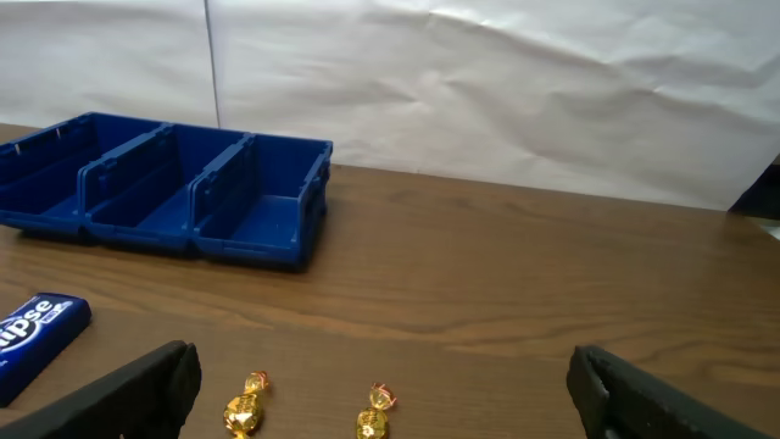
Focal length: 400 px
Question: With the gripper at the image centre, which of its sides is more likely to bump the blue tray at (123, 181), left or right?
[A] left
[B] right
Answer: [A] left

Question: Turning the camera which way, left or right, would succeed in moving the blue tray at (123, 181) toward the centre of the frame?
[A] right
[B] left
Answer: [B] left

